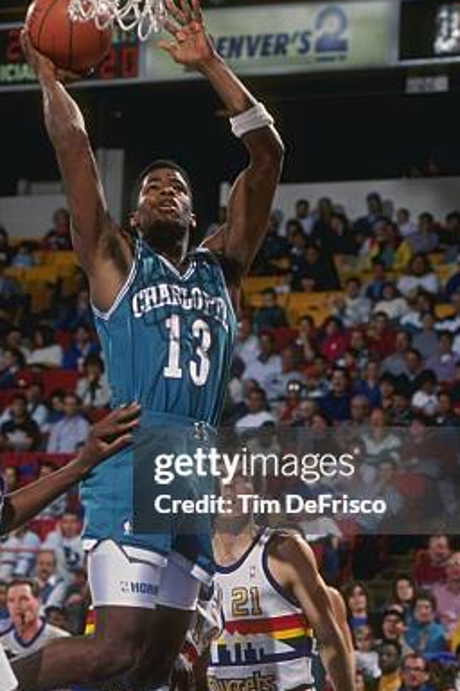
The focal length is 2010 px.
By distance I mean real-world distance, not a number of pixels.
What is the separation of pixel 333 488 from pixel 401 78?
955 cm

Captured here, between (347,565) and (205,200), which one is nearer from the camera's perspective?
(347,565)

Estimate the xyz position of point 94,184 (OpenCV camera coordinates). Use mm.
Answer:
(-490, -581, 7251)

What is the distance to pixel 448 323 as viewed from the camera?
14596mm

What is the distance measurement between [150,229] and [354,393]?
595 cm

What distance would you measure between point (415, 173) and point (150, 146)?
7.72ft

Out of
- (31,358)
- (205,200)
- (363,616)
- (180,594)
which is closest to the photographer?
(180,594)

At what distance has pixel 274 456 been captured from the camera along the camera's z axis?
8.04 m

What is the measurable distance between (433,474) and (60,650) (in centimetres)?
372

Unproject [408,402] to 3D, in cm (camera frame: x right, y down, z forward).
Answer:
(118, 37, 1331)

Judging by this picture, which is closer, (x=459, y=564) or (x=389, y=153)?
(x=459, y=564)

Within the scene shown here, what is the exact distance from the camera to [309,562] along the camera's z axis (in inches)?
320

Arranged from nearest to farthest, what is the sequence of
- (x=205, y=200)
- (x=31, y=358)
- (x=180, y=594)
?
1. (x=180, y=594)
2. (x=31, y=358)
3. (x=205, y=200)

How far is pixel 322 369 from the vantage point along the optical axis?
45.9 ft

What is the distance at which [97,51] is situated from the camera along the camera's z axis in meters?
7.33

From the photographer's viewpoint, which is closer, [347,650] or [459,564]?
[347,650]

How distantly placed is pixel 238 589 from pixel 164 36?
9.10m

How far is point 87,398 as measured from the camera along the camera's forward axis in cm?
1387

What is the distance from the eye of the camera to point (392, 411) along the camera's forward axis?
13036mm

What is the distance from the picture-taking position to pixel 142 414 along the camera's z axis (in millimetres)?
7311

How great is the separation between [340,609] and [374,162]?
34.8 ft

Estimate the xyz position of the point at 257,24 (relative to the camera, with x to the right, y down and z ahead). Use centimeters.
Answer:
(23, -261, 1633)

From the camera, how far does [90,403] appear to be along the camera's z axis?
45.0ft
